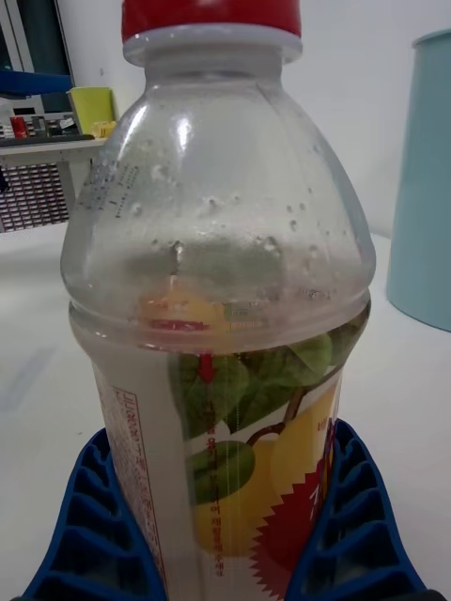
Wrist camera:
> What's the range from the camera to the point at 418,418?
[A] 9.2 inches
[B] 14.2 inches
[A]
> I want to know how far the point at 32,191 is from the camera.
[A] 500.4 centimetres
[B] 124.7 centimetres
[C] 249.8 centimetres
[C]
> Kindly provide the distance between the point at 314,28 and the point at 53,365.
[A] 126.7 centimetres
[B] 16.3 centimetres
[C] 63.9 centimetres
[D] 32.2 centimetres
[C]
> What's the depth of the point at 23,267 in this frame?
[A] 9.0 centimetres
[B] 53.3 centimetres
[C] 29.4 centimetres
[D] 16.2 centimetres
[B]
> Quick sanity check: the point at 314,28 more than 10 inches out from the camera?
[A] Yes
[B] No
[A]
